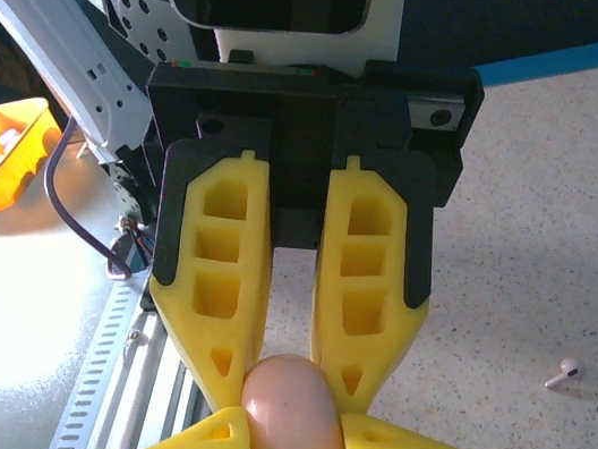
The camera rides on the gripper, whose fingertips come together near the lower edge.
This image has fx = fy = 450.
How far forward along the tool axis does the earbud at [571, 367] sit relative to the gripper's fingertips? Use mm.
Around 193 mm.
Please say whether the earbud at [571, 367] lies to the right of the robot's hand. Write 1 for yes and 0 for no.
1
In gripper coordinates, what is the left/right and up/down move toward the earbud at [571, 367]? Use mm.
Right 203 mm, down 136 mm.
